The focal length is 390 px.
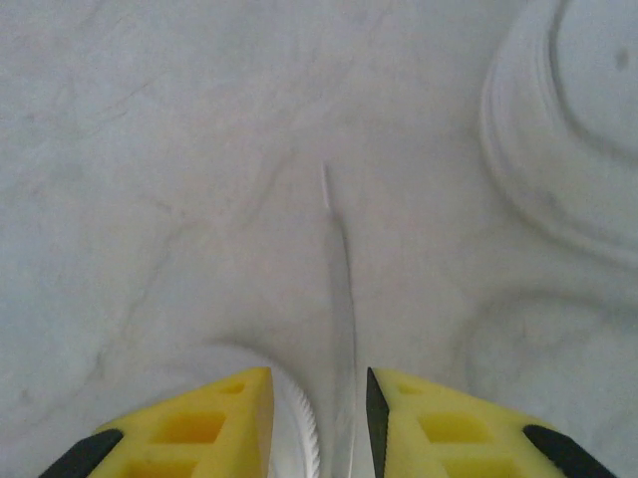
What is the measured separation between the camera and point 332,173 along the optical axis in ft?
0.49

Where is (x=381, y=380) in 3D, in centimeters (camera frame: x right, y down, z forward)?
(1.4, 2.9, 8.2)

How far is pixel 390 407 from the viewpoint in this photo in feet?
0.23

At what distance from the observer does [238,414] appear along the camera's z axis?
0.07 meters

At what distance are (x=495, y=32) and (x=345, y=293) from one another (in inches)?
4.03

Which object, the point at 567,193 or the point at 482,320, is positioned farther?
the point at 482,320

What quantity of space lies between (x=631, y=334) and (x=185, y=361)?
0.545ft

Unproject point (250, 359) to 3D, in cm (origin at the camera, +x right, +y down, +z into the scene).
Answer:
(-2.7, 5.0, 16.3)

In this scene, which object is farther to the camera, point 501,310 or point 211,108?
point 211,108

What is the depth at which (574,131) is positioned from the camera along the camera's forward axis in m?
0.08

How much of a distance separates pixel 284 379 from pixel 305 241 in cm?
5.7

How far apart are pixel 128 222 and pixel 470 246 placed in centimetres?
15.2

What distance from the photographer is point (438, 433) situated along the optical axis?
0.07 m

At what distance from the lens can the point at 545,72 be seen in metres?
0.08

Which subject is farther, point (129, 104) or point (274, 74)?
point (129, 104)

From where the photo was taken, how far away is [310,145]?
0.15 m

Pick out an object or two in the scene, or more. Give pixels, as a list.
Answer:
- white lace [342,299]

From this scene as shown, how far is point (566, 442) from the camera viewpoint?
0.06m
